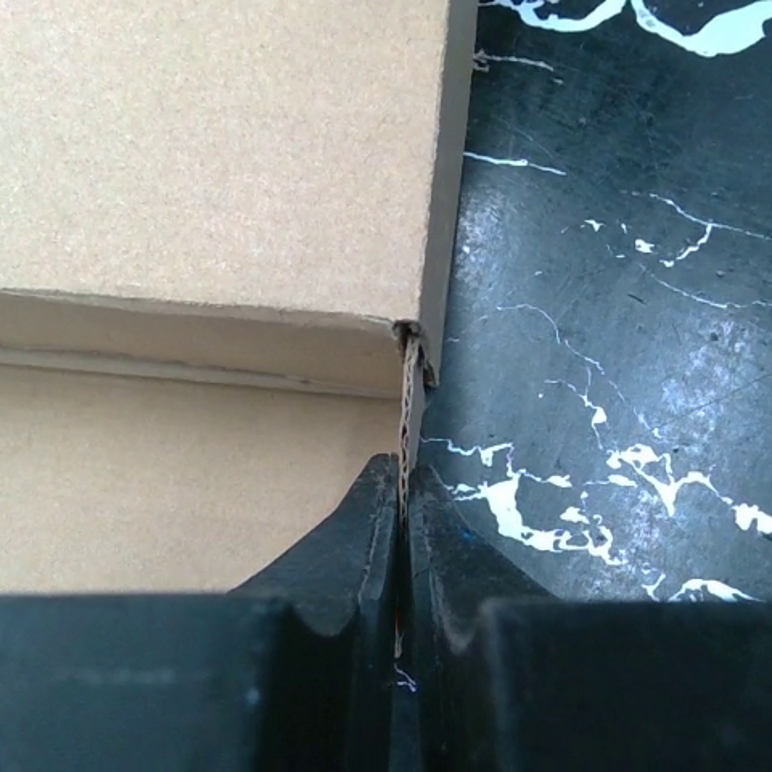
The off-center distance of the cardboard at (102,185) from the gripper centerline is 5.0 cm left.
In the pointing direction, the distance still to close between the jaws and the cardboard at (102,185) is 2.0 cm.
